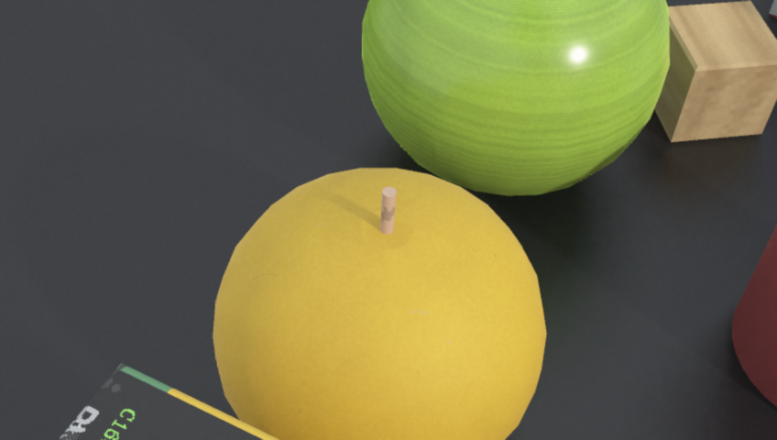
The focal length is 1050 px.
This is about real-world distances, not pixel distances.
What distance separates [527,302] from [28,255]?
0.136 m

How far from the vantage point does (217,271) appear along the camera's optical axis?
0.875 ft

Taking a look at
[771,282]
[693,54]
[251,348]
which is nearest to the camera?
[251,348]

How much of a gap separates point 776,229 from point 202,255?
0.140 meters

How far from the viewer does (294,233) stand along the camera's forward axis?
198mm

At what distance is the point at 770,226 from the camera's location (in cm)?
28.6

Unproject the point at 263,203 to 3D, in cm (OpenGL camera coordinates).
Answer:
(-3.4, 0.4, -28.3)

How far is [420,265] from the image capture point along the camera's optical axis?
0.626 feet

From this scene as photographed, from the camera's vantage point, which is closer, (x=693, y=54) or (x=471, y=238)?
(x=471, y=238)

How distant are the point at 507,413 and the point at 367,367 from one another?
3.2cm

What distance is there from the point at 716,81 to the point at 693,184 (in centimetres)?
2.9

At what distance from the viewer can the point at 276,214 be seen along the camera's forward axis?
0.206 metres

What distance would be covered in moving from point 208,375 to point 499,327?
8.4 centimetres

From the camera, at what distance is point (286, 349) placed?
0.620ft

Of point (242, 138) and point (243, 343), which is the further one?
point (242, 138)

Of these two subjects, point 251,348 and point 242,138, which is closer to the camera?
point 251,348

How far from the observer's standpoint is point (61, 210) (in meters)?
0.278

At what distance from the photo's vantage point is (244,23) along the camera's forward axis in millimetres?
335

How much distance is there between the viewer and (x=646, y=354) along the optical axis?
0.256m

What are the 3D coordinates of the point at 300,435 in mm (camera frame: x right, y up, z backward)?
(-16, -40, -193)

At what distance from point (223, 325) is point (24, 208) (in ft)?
0.334

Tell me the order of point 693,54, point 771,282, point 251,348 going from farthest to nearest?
point 693,54 → point 771,282 → point 251,348

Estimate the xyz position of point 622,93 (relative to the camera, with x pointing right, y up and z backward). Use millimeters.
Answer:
(55, 30, -246)
